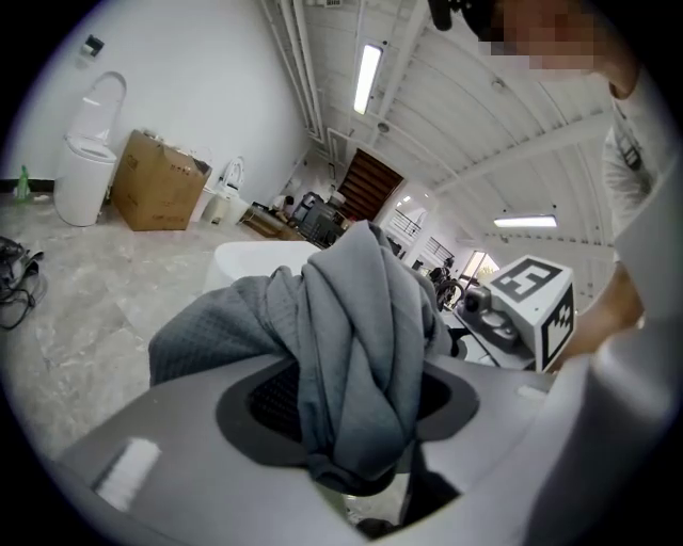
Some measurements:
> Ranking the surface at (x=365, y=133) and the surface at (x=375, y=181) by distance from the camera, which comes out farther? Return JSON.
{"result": "surface at (x=375, y=181)"}
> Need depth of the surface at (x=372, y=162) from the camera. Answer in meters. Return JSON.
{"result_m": 3.30}
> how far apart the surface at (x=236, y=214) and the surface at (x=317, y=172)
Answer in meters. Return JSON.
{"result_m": 3.81}
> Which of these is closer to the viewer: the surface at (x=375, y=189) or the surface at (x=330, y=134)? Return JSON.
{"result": "surface at (x=330, y=134)"}
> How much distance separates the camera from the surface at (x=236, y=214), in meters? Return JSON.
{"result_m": 2.09}
